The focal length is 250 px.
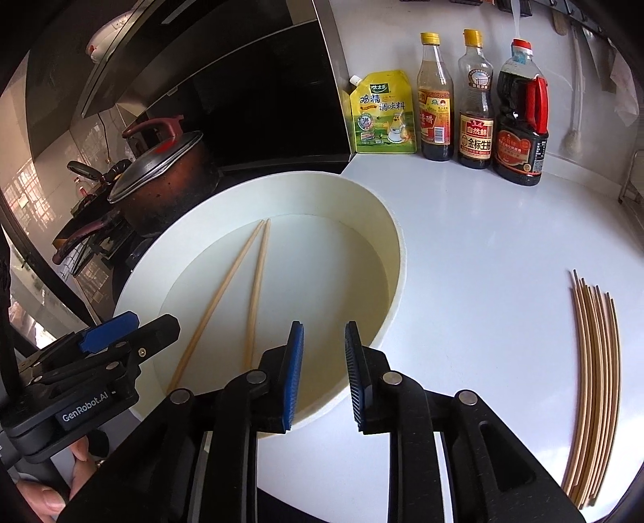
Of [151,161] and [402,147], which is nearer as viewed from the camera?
[151,161]

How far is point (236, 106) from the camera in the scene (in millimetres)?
438

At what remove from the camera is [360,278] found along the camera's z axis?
223 mm

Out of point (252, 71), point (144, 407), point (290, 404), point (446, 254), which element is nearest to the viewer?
point (290, 404)

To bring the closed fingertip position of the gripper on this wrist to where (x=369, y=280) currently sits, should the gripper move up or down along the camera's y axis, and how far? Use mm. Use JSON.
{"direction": "up", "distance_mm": 31}

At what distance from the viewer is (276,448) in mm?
160

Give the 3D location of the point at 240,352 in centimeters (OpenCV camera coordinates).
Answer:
(-7.1, 6.7, 19.8)

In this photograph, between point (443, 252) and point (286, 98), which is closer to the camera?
point (443, 252)

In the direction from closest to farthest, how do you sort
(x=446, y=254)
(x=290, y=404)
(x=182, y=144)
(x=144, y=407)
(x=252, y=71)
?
(x=290, y=404)
(x=144, y=407)
(x=446, y=254)
(x=182, y=144)
(x=252, y=71)

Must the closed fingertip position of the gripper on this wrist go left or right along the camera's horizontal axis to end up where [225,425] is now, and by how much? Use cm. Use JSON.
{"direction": "left", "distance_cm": 2.8}

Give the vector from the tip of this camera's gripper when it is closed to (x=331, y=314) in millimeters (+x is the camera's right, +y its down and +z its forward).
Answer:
(6, -3, 76)

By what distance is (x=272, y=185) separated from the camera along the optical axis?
0.952 ft

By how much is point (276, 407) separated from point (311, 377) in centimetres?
11.0

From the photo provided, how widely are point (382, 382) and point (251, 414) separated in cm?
4.3

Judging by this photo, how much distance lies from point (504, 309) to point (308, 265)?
20.2 cm

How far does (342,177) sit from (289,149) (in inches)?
12.61

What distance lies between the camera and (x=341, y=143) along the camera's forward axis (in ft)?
1.434

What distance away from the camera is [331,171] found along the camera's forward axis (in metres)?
0.438

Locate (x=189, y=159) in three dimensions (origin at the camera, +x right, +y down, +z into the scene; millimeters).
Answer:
(-192, -165, 290)

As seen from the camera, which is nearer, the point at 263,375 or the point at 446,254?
the point at 263,375

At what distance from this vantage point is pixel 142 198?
0.266m

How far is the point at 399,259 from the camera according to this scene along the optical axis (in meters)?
0.154

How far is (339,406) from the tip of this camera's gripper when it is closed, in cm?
8.2

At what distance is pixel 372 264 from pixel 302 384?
12.6 centimetres

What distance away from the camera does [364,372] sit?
8.2 cm

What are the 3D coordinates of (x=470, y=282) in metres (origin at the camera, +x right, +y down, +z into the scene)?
(0.150, 0.007, 0.220)

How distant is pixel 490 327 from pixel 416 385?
0.545 ft
